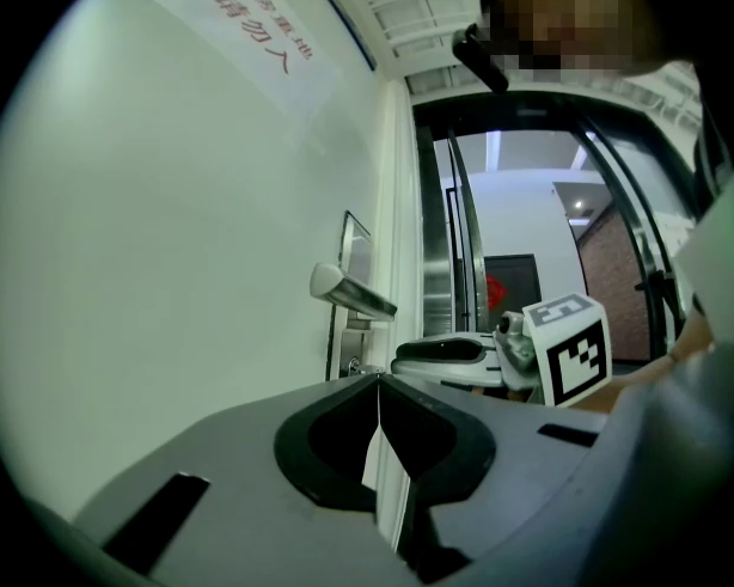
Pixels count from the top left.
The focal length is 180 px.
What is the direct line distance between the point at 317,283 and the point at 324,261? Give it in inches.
approximately 3.9 in

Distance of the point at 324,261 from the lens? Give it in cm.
approximately 19.7 cm

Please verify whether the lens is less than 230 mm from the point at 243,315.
yes

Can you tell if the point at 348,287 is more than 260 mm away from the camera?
no

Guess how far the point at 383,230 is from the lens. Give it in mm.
approximately 312 mm

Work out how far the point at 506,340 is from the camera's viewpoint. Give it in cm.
approximately 14.2 cm

